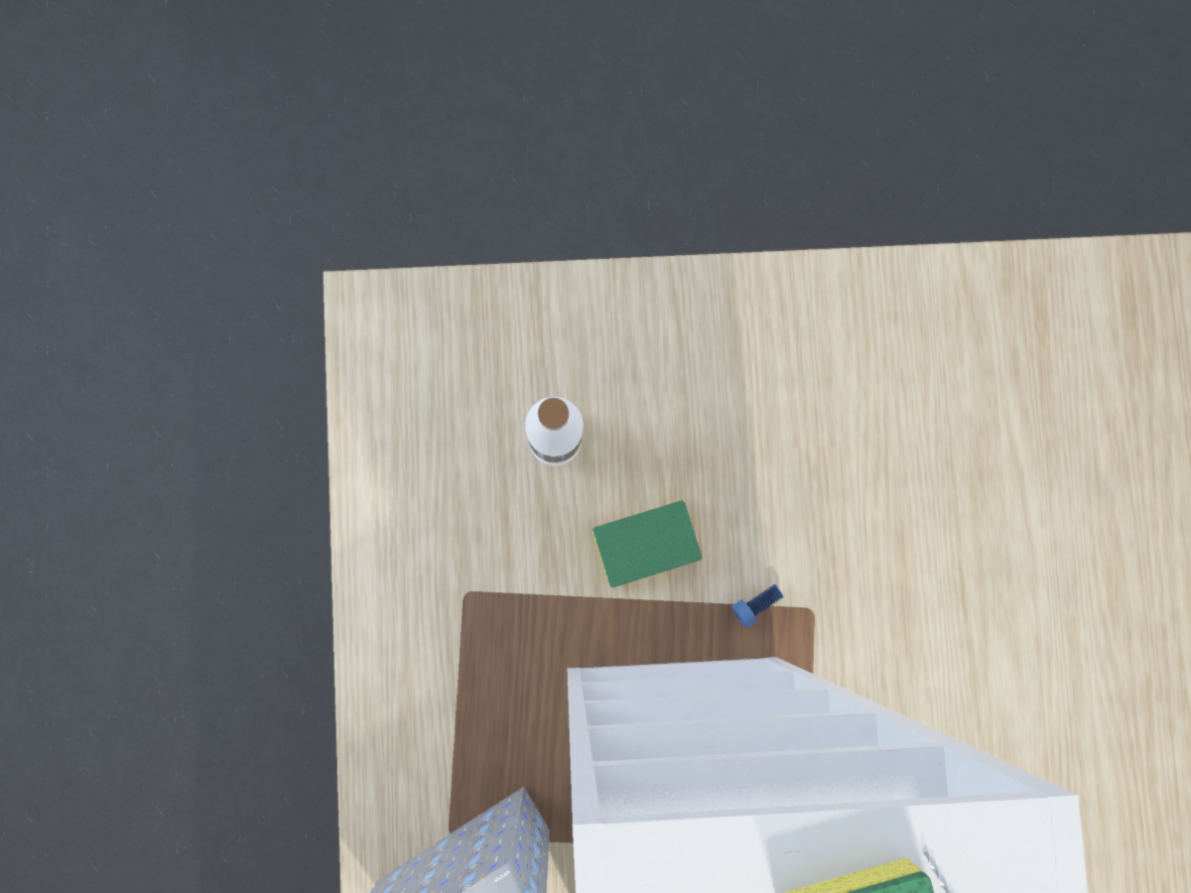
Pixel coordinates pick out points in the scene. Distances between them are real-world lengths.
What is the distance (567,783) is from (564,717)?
73 mm

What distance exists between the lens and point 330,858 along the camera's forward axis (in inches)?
81.41

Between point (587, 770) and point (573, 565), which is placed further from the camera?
point (573, 565)

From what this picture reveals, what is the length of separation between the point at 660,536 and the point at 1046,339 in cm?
52.6

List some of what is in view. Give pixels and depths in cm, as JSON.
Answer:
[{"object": "bottle", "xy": [554, 431], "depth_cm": 101.9}]

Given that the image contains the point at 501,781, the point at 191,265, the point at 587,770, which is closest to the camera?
the point at 587,770

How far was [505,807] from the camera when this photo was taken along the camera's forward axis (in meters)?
1.131

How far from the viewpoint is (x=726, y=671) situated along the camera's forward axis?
1.190m

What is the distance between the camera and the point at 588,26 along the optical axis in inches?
89.38

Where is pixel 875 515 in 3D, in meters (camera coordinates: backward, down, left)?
(-1.229, 0.081, -0.329)

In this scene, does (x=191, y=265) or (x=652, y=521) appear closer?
(x=652, y=521)

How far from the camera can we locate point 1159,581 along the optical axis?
4.038ft

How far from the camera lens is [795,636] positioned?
1.211 meters

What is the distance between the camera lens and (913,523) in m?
1.229

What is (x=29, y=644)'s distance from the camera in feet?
6.872

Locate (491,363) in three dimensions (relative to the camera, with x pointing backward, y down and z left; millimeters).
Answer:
(-1235, -98, 122)

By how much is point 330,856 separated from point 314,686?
33.4cm

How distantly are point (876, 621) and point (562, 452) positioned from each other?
43.1cm
